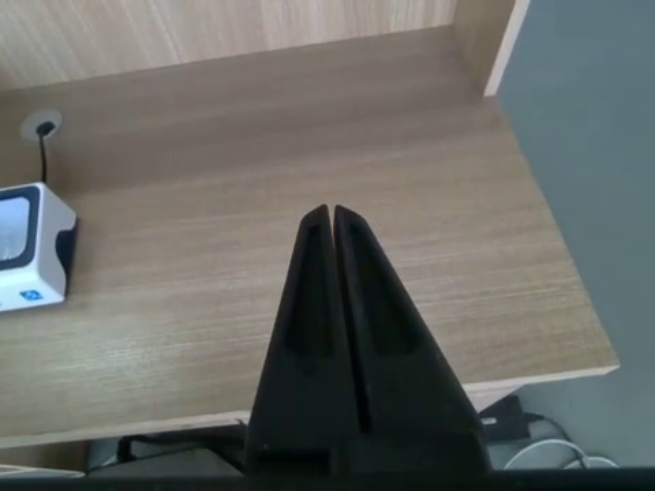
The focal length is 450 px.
Prompt: I need to know which of point column 620, row 119 and point column 109, row 313 is farther from the camera.
Response: point column 620, row 119

Prompt: Point column 644, row 315 closer than point column 399, row 42?
Response: no

Prompt: Estimate the distance from the camera to point column 42, row 143.
Response: 54.8 cm

Prompt: What depth does the camera see point column 422, row 124 at?
Response: 55.8 cm

